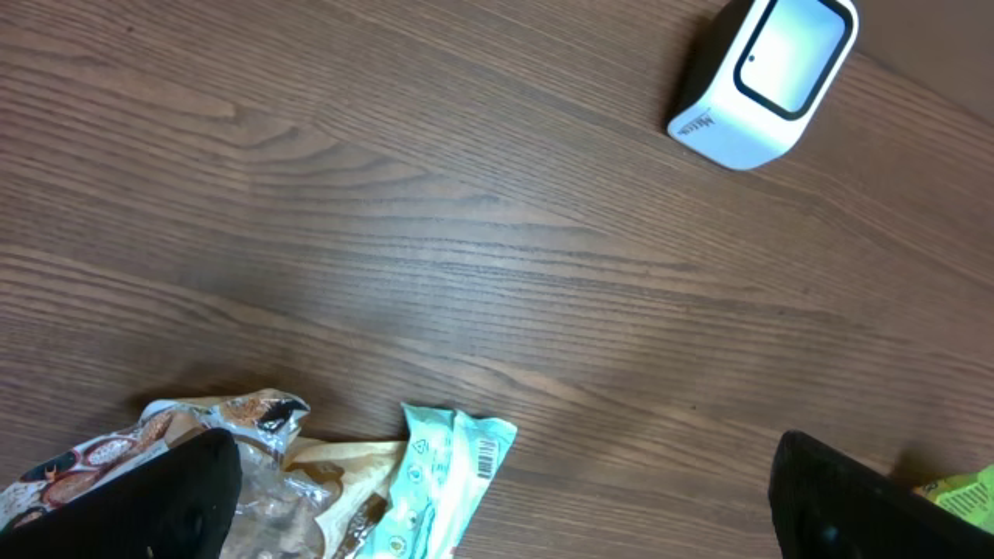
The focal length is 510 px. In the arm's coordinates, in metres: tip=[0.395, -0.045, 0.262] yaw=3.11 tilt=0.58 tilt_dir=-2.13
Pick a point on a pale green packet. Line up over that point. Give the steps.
Pale green packet: pixel (457, 444)
Where the gripper would land: (376, 340)
Offset right in the picture ≈ 0.048 m
Offset up in the picture ≈ -0.064 m
Picture right, in the arm's axes = (cos(yaw), sin(yaw)) = (cos(3.11), sin(3.11)) = (-1.000, 0.032)
Picture up, in the arm's axes = (-sin(yaw), cos(yaw)) = (-0.032, -1.000)
Move = offset right × picture right + offset up × picture up = 0.048 × (-1.000, 0.032) + (-0.064) × (-0.032, -1.000) = (-0.046, 0.066) m
New position = tip + move = (0.395, -0.045) + (-0.046, 0.066) = (0.349, 0.021) m
Distance to move = √((-0.046)² + 0.066²) = 0.080 m
Lined up before moving (within 0.02 m)? 0.080 ≥ 0.02, so no
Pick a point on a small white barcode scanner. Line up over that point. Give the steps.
Small white barcode scanner: pixel (774, 45)
Where the gripper would land: (376, 340)
Offset right in the picture ≈ 0.271 m
Offset up in the picture ≈ 0.216 m
Picture right, in the arm's axes = (cos(yaw), sin(yaw)) = (cos(3.11), sin(3.11)) = (-1.000, 0.032)
Picture up, in the arm's axes = (-sin(yaw), cos(yaw)) = (-0.032, -1.000)
Move = offset right × picture right + offset up × picture up = 0.271 × (-1.000, 0.032) + 0.216 × (-0.032, -1.000) = (-0.278, -0.207) m
New position = tip + move = (0.395, -0.045) + (-0.278, -0.207) = (0.117, -0.252) m
Distance to move = √((-0.278)² + (-0.207)²) = 0.347 m
Lined up before moving (within 0.02 m)? 0.347 ≥ 0.02, so no
